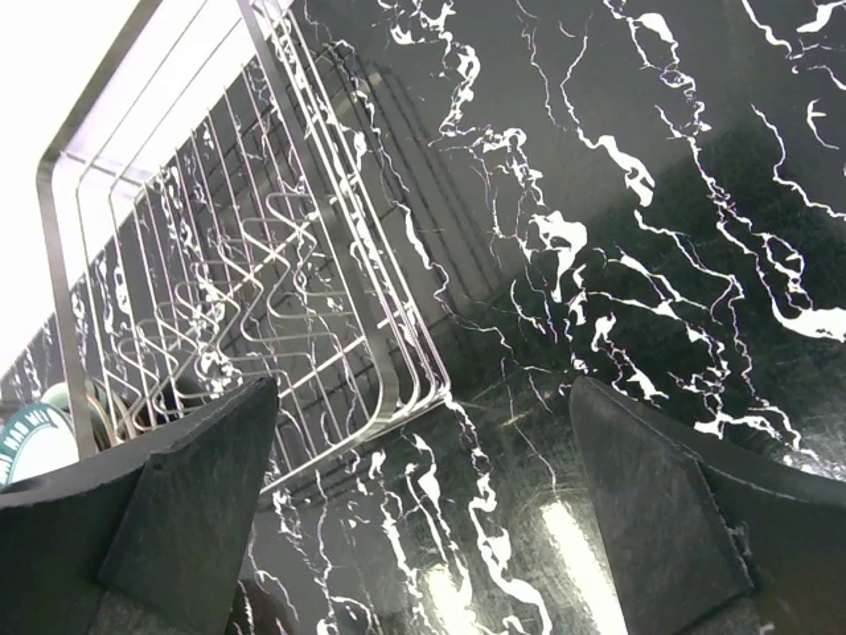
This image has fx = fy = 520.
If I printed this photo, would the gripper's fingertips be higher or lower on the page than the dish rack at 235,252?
In the photo, the gripper's fingertips appear lower than the dish rack at 235,252.
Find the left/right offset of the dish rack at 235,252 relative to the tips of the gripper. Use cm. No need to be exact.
It's 18 centimeters left.
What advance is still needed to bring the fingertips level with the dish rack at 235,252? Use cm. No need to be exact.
29 centimeters more.
